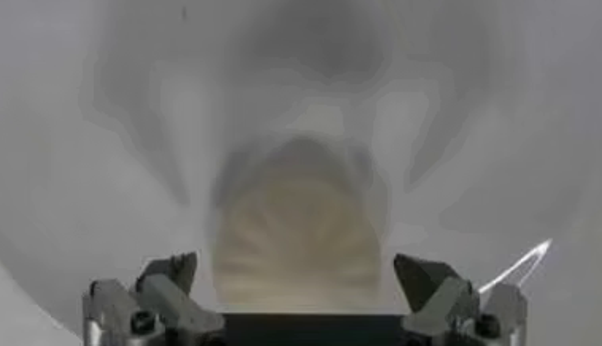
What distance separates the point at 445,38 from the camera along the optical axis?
259mm

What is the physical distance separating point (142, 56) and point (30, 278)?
11.7cm

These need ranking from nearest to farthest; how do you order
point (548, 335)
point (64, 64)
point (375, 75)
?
point (64, 64) → point (375, 75) → point (548, 335)

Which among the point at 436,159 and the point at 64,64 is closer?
the point at 64,64

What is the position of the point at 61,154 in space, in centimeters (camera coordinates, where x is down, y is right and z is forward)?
(-0.8, -11.0, 23.2)

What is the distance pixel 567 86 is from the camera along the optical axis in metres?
0.275

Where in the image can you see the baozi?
(296, 229)

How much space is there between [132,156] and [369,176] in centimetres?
11.7

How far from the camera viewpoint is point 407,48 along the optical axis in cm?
25.6

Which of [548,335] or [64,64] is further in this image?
[548,335]

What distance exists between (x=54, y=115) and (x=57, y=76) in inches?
0.68

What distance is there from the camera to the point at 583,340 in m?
0.315

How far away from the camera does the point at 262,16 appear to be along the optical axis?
9.45 inches

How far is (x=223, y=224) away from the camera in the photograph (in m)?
0.264

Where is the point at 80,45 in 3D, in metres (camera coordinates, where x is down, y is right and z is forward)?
(-0.057, -0.099, 0.223)

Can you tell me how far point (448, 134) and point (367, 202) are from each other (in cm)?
5.4

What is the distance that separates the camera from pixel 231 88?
24.5 cm

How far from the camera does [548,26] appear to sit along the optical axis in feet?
0.868
